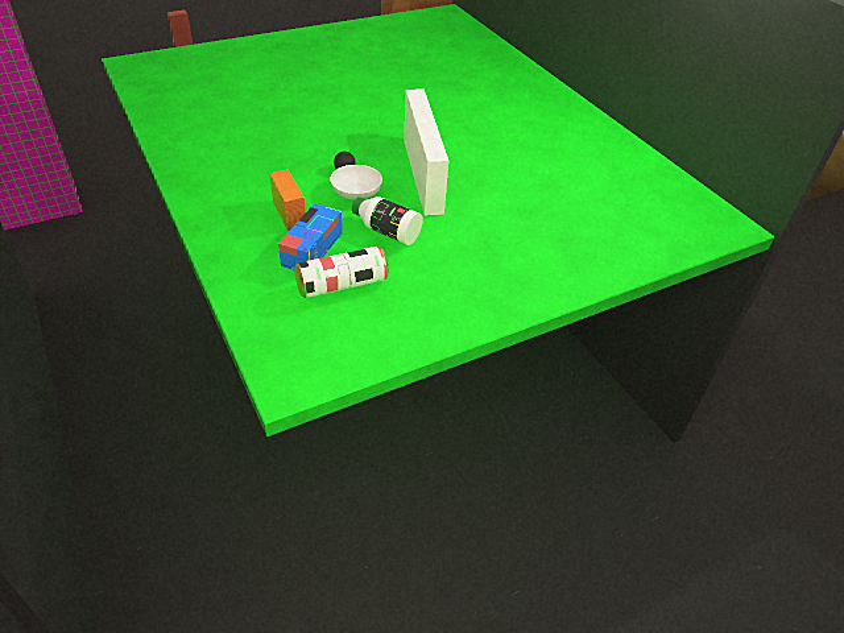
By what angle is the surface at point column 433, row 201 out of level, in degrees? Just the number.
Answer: 90
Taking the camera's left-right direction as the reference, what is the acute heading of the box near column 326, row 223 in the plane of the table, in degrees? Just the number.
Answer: 68
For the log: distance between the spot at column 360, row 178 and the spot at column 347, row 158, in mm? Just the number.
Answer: 43
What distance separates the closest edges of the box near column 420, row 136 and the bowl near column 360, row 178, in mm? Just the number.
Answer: 65
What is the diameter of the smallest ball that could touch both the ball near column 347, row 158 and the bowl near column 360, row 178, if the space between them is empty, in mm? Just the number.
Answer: 10
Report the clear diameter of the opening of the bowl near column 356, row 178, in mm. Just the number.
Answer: 85
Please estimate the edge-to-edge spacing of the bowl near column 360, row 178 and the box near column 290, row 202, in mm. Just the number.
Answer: 67
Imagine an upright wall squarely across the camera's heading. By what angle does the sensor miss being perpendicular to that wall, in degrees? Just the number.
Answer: 45
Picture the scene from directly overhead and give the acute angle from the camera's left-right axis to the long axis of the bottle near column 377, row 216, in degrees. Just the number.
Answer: 32
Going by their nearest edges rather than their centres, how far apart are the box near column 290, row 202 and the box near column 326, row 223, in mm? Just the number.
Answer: 12
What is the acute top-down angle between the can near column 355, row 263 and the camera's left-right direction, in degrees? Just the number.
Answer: 22
